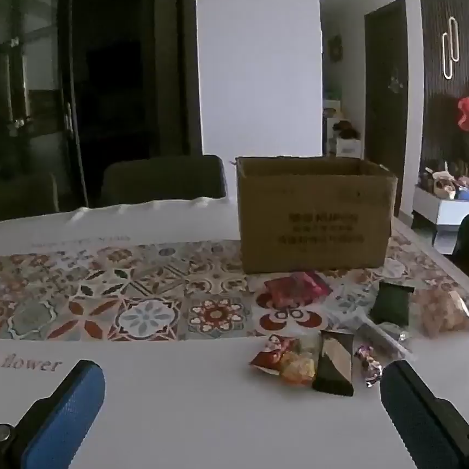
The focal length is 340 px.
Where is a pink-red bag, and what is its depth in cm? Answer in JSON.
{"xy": [294, 290], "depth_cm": 43.2}
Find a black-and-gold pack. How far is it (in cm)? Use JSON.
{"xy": [334, 363], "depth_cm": 31.4}
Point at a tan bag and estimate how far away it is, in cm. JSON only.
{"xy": [445, 311], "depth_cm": 34.5}
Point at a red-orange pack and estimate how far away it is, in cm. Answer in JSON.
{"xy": [281, 358], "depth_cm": 32.3}
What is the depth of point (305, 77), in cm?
139.9
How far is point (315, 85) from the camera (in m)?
1.422
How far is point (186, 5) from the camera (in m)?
1.192
